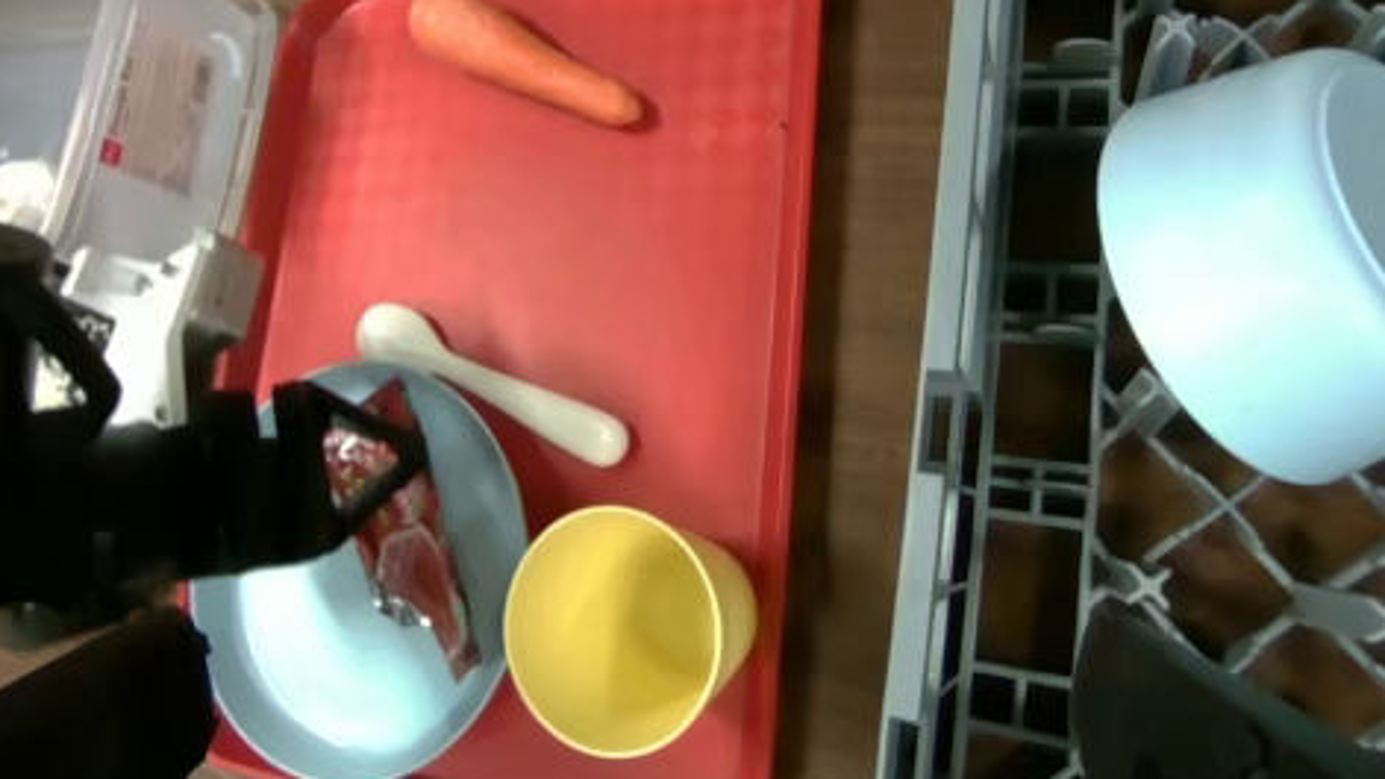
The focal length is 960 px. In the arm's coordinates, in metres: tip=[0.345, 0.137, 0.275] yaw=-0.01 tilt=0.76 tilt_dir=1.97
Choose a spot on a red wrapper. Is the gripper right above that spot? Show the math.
Red wrapper: at (407, 557)
Going straight down, the gripper lands at: (913, 581)
Gap right in the image ≈ -0.202 m
Gap up in the image ≈ 0.008 m
Image right, in the arm's axes = (cos(yaw), sin(yaw)) = (cos(-0.01), sin(-0.01)) = (1.000, -0.010)
Image up, in the arm's axes = (-sin(yaw), cos(yaw)) = (0.010, 1.000)
Move = gap right × image right + gap up × image up = -0.202 × (1.000, -0.010) + 0.008 × (0.010, 1.000) = (-0.202, 0.010) m
Target = tip + move = (0.345, 0.137) + (-0.202, 0.010) = (0.143, 0.147) m
Distance to move = √((-0.202)² + 0.010²) = 0.202 m
Lined up (within 0.02 m)? 0.202 ≥ 0.02, so no
